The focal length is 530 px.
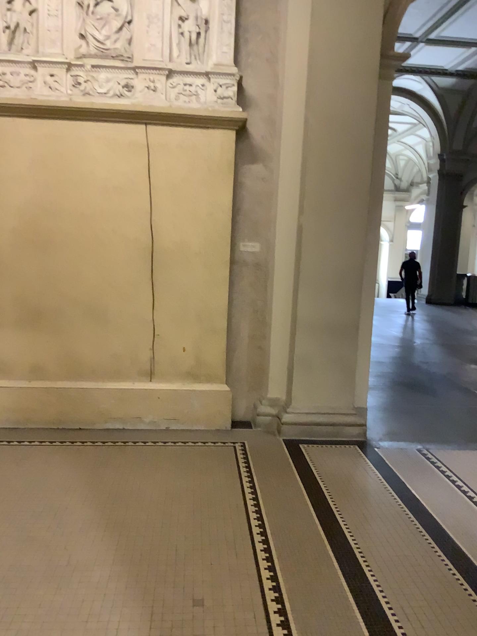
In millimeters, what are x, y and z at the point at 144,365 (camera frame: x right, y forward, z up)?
(-800, 4527, -464)

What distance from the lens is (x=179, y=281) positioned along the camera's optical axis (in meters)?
4.45

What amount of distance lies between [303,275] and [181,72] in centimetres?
194

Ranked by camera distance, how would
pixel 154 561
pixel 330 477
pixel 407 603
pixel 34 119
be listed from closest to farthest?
pixel 407 603, pixel 154 561, pixel 330 477, pixel 34 119

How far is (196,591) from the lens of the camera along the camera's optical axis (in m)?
2.44

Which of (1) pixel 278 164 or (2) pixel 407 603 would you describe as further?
(1) pixel 278 164

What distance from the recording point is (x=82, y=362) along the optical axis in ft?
14.7

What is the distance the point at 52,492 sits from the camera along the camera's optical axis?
132 inches

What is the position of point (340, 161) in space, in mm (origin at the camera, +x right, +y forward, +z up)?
(836, 4297, 1216)

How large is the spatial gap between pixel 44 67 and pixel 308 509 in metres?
3.87

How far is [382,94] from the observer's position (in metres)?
4.26

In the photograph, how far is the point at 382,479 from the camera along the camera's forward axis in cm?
372

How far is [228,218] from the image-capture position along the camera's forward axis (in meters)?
4.63

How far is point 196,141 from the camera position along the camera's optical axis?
4332mm

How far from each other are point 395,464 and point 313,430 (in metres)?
0.76

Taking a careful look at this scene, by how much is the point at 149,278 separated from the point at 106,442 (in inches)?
54.1

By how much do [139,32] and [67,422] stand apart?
3244mm

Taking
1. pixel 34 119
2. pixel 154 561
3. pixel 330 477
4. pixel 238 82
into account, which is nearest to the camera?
pixel 154 561

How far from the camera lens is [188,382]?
4562mm

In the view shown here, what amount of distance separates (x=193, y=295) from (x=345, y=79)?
83.9 inches

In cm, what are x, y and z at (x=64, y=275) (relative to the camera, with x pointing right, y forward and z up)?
(-143, 438, 29)

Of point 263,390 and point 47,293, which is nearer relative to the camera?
point 47,293
